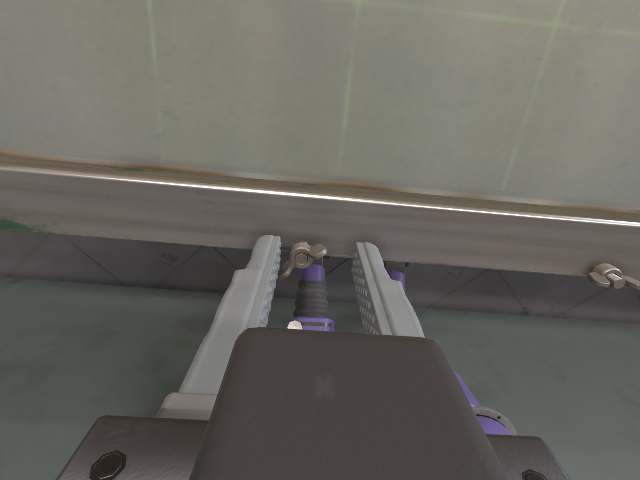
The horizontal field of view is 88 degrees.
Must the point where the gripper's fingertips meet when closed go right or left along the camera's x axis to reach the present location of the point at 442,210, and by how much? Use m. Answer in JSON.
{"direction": "right", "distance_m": 0.066}

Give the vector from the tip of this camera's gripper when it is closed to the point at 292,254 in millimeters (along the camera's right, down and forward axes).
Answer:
(-12, 0, -3)

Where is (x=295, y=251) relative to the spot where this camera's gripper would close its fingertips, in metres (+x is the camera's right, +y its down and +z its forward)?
(-0.011, -0.001, -0.003)

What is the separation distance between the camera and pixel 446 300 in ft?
4.52

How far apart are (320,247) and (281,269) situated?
0.076 feet

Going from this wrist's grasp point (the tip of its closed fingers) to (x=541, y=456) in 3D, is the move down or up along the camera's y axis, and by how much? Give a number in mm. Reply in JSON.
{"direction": "down", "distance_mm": 31}

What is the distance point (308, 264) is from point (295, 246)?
0.01 metres

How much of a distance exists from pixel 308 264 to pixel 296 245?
12 millimetres

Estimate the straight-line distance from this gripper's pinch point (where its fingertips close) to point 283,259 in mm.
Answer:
1135

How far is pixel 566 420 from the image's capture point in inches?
36.78

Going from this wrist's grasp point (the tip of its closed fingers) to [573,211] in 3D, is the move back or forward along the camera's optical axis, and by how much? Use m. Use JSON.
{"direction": "forward", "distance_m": 0.019}

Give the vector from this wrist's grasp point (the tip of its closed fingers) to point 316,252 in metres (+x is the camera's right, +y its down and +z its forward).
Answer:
(0.000, -0.001, -0.010)

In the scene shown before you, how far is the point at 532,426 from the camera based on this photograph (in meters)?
0.91

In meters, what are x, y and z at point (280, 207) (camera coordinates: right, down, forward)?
(-0.021, -0.017, 0.172)

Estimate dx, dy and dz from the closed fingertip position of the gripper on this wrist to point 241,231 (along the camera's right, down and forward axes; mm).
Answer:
(-41, -12, 9)

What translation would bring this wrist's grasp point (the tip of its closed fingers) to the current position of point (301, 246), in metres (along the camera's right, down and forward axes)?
(-0.008, -0.004, -0.003)

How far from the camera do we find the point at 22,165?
166 millimetres

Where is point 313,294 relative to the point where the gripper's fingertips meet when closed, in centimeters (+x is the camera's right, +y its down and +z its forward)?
(-1.3, 11.6, 57.1)

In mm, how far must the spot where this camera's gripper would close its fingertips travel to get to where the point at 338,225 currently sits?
21

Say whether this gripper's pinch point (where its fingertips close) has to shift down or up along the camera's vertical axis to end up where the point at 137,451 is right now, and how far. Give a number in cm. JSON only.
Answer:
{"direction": "down", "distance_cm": 2.6}
